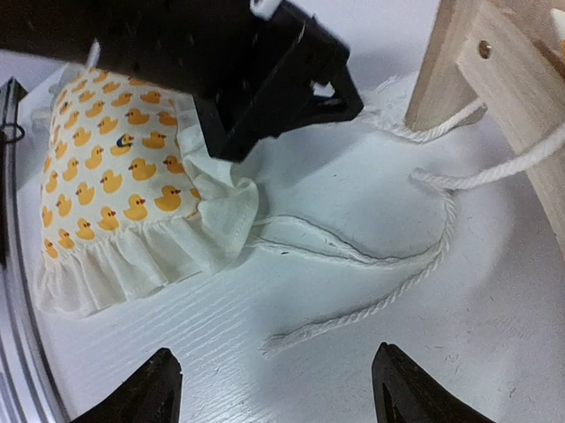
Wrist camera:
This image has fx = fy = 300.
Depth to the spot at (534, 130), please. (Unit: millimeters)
Around 101 mm.
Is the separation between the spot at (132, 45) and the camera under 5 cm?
No.
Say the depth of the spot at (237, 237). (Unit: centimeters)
Around 17.4 cm.
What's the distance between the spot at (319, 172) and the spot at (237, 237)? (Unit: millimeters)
Around 76 mm.
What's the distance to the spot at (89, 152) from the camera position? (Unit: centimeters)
Around 17.2 cm.
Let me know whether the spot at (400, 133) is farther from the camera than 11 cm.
Yes.
